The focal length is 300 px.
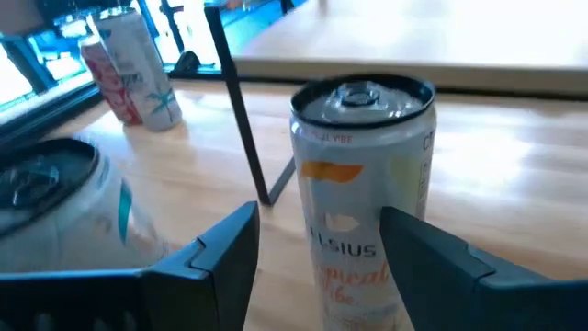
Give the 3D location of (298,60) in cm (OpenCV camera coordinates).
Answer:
(-0.1, -6.6, 18.7)

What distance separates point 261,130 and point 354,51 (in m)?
0.238

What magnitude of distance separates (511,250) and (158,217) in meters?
0.315

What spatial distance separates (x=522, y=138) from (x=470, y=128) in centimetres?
5.1

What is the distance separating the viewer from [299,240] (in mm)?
258

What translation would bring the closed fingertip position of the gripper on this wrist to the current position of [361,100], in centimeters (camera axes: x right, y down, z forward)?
(1.2, -4.2, 0.1)

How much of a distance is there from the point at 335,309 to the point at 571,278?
17.6 centimetres

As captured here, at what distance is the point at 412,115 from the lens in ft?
0.318

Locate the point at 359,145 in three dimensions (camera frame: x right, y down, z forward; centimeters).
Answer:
(1.9, -0.6, 9.7)

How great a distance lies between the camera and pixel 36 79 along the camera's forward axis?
2.206 m

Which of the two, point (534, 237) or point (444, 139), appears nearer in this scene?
point (534, 237)

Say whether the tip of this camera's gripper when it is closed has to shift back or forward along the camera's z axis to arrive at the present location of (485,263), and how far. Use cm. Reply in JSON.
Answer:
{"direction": "back", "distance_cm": 4.5}

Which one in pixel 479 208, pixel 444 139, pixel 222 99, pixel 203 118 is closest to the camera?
pixel 479 208

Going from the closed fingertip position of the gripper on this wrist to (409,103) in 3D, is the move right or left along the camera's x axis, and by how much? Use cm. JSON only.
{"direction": "right", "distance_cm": 3.0}

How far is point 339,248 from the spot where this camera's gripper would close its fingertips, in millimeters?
24

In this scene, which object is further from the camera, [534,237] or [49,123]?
[49,123]

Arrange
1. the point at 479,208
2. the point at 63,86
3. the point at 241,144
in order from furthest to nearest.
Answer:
the point at 63,86 > the point at 241,144 > the point at 479,208

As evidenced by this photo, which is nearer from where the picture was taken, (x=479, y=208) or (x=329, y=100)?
(x=329, y=100)

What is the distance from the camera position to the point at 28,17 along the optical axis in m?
1.599

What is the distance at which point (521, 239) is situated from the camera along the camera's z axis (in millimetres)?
229

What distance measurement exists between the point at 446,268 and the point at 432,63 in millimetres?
123

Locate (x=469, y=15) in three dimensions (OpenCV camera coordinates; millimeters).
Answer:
(119, -106, 208)

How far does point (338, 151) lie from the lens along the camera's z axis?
0.099m

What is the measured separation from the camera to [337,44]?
197 mm

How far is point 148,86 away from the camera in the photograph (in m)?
0.393

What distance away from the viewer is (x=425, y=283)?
77 millimetres

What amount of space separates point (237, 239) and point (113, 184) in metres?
0.063
